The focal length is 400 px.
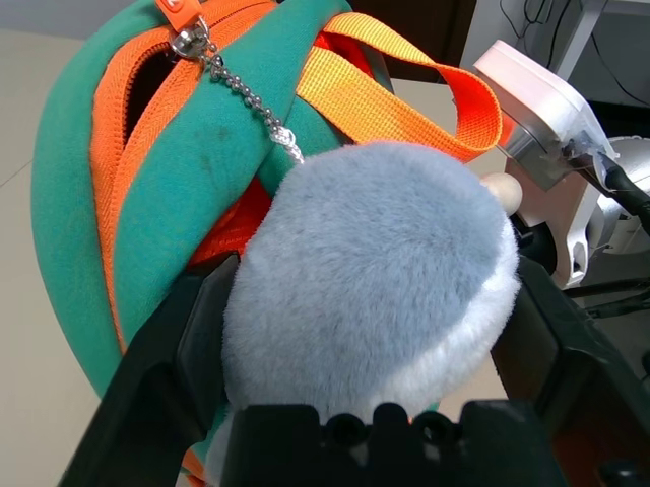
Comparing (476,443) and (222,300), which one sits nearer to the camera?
(476,443)

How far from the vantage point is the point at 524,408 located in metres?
0.068

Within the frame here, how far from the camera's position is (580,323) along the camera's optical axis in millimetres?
78

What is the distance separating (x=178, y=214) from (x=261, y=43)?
5.1 centimetres

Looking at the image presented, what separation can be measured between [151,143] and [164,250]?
0.082 feet

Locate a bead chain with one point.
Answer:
(245, 95)

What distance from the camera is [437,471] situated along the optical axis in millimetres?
60

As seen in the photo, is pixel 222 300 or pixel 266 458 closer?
pixel 266 458

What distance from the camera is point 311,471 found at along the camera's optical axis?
0.195ft

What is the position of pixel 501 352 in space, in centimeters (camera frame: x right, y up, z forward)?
(4.1, -2.5, 9.4)

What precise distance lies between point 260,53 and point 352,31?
38 mm

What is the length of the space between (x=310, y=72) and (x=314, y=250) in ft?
0.187

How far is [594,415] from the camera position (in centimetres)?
7.0

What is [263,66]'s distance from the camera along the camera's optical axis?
0.101m

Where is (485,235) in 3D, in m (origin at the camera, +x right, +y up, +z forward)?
(0.035, 0.002, 0.088)

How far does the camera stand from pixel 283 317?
8.5cm

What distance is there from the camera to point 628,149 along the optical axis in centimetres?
19.5

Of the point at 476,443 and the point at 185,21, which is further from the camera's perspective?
the point at 185,21
